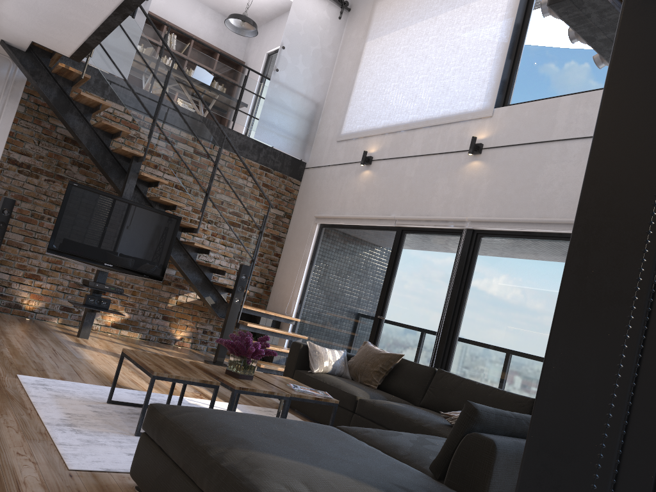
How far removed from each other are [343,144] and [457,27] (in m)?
2.07

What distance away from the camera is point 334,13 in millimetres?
8349

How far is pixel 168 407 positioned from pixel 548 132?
4179 millimetres

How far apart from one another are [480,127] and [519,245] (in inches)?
54.1

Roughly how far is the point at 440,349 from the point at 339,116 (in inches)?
154

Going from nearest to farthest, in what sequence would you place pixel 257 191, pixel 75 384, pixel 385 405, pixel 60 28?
pixel 75 384
pixel 385 405
pixel 60 28
pixel 257 191

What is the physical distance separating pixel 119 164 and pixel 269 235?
238 cm

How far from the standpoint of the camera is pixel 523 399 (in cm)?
408

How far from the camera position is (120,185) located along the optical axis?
6.37 metres

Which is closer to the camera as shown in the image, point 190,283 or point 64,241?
point 64,241

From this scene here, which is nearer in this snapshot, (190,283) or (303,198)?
(190,283)

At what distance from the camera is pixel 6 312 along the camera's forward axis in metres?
6.21

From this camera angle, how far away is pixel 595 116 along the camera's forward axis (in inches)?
188

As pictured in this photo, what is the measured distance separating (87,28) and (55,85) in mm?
1475

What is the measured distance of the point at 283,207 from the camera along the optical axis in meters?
8.14

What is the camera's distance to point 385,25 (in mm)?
7626

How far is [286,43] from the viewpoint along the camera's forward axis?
26.0 ft

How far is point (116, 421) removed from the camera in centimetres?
319

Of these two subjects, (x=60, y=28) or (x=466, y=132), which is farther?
(x=466, y=132)

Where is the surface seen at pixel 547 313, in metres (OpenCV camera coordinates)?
(1.82, 0.49, 4.71)

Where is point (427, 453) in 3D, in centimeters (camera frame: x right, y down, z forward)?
(47, 95, 271)

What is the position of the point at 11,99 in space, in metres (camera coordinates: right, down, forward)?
(-3.40, -1.67, 6.11)

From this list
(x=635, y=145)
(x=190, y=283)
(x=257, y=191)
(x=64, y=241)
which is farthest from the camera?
(x=257, y=191)
